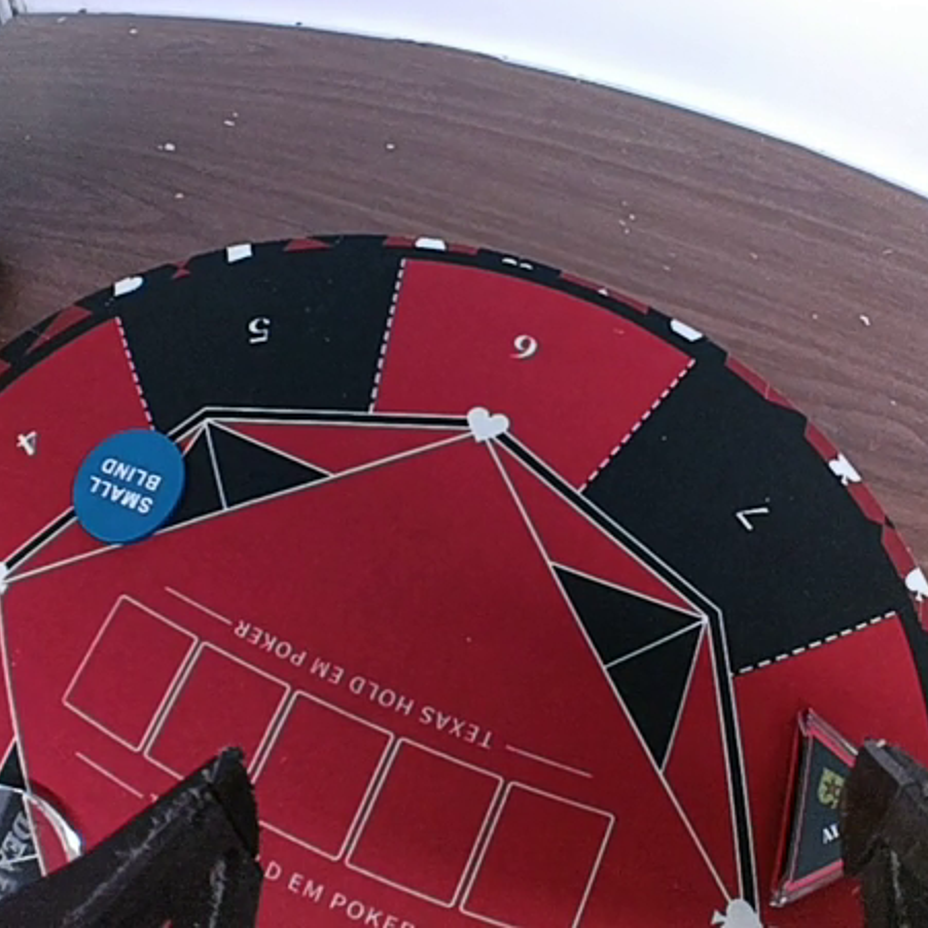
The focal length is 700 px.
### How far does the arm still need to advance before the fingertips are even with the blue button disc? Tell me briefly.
About 5.6 inches along the axis.

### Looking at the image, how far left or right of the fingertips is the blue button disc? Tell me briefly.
Roughly 6.3 inches to the left.

